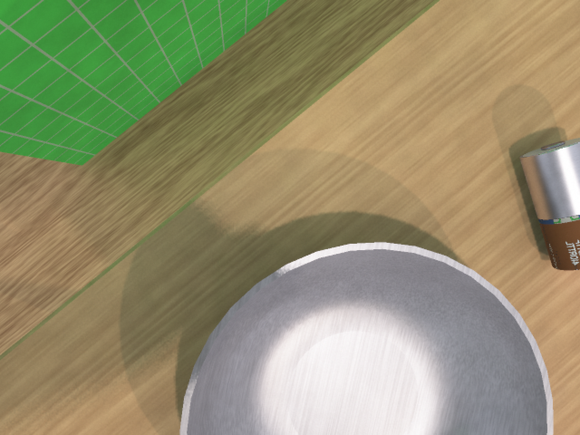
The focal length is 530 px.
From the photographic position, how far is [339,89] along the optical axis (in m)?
0.276

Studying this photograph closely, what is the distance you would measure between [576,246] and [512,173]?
5.0cm

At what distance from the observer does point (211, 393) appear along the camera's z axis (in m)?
0.249

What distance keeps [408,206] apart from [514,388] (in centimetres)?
10.4

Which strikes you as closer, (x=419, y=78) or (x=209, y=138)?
(x=419, y=78)

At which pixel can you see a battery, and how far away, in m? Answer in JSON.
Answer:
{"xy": [571, 205], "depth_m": 0.259}

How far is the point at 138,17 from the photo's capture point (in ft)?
2.078

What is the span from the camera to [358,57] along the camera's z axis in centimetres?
109.0

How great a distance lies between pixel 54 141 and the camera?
2.653 ft

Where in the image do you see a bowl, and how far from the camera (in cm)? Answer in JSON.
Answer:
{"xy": [370, 352], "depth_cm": 28.0}

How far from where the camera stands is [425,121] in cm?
28.1

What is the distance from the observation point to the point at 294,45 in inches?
42.40

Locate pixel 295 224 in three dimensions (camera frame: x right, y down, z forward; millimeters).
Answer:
(3, 3, 277)

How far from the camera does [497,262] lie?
28.9cm

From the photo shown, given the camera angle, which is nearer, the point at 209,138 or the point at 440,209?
the point at 440,209

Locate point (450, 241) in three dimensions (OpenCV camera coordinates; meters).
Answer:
(0.086, 0.013, 0.286)

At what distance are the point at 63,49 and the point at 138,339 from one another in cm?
41.6

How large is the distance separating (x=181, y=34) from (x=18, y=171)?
47.5 centimetres
